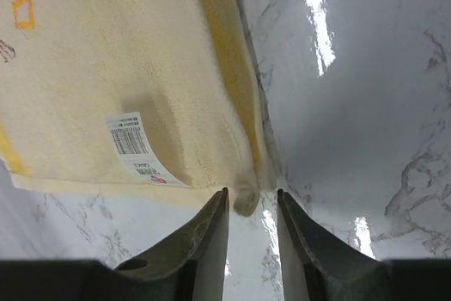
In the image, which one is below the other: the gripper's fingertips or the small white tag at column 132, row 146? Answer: the gripper's fingertips
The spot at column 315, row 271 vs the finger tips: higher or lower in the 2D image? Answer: lower
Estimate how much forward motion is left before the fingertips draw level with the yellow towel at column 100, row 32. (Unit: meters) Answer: 0.059 meters
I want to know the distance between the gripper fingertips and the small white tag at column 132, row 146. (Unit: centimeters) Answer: 6.7 centimeters
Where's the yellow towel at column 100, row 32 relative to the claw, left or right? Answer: left
